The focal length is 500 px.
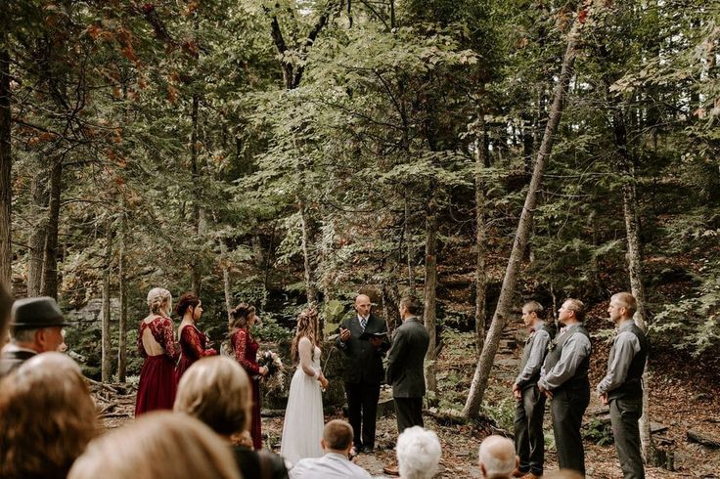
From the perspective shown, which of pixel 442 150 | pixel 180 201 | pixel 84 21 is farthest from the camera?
pixel 180 201

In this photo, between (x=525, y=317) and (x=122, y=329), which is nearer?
(x=525, y=317)

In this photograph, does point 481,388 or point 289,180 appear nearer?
point 481,388

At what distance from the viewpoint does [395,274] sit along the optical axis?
11453 mm

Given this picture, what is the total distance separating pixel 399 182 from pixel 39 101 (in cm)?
665

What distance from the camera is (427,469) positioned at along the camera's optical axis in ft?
12.0

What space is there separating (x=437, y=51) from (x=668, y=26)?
4.27 m

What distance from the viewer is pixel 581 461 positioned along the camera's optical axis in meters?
6.44

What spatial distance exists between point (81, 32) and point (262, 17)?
806 centimetres

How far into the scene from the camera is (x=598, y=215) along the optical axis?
1462 cm

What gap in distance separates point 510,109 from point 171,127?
8694mm

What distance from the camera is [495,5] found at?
10.9m

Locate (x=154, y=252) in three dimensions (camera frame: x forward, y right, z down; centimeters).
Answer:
(1174, -483, 31)

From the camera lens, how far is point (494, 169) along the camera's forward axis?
9.50 meters

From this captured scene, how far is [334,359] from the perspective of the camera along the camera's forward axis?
10.1 metres

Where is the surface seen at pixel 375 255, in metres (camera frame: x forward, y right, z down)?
(12.09, 0.37, 0.39)

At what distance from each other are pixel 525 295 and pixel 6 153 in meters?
15.1

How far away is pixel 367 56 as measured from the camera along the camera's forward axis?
9.62 m

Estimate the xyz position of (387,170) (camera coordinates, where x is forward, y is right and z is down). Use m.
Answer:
(11.28, 0.63, -1.55)

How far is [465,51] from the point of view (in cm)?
918

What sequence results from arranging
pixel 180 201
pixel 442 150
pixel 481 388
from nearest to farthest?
pixel 481 388 < pixel 442 150 < pixel 180 201

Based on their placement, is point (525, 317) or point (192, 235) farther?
point (192, 235)

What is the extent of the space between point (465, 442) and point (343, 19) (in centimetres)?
1324
